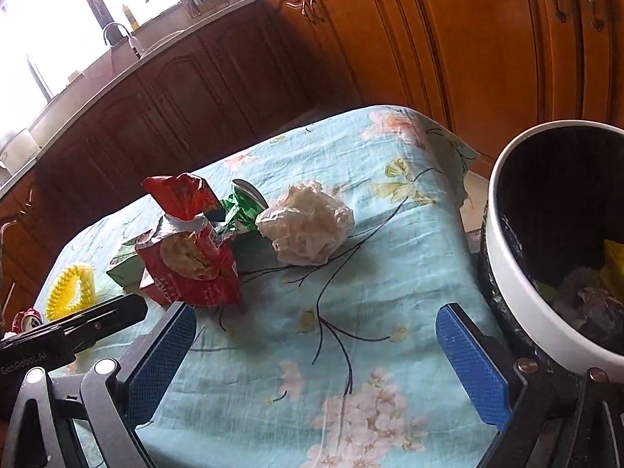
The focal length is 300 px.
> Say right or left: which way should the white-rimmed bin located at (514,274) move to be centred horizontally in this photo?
Left.
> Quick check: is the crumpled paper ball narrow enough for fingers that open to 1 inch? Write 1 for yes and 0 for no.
0
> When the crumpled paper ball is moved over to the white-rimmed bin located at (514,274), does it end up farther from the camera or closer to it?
Closer.
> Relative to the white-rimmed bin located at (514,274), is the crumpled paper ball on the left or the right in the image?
Left.
